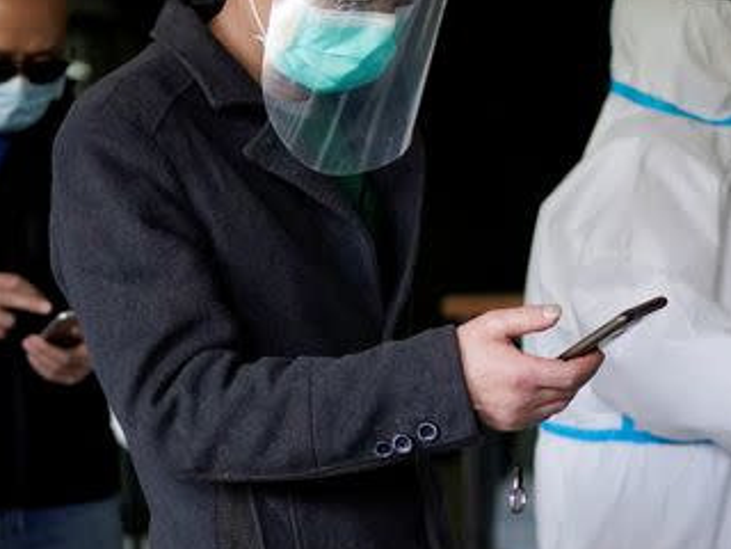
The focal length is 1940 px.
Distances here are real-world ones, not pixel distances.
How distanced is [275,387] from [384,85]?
0.34 m

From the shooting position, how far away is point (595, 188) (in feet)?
9.06

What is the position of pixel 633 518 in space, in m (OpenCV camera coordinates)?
(0.38, 0.35, 2.78)

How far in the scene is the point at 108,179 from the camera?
171 centimetres

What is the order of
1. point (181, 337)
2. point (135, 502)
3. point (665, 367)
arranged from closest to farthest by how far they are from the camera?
point (181, 337) < point (665, 367) < point (135, 502)

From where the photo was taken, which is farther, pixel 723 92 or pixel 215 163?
pixel 723 92

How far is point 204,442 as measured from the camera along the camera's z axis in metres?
1.63

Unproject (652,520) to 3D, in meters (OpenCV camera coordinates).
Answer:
(0.41, 0.35, 2.76)

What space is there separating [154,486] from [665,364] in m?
1.01

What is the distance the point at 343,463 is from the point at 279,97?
1.16ft

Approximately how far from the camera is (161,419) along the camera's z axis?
1658 millimetres

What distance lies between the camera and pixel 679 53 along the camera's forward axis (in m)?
2.88

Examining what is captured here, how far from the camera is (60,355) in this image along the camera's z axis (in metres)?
2.77

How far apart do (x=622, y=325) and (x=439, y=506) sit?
32 cm

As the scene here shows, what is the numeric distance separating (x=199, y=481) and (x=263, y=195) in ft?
0.89

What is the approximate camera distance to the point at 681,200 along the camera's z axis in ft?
8.92

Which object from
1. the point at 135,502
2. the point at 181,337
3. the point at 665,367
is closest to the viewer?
the point at 181,337

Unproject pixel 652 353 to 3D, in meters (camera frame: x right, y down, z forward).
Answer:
(0.38, 0.10, 2.58)

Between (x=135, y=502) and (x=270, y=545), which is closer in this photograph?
(x=270, y=545)

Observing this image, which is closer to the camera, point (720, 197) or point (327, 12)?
point (327, 12)

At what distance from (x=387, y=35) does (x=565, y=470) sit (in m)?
1.22

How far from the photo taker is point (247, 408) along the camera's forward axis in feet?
5.31

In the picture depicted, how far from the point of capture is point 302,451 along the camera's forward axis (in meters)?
1.61
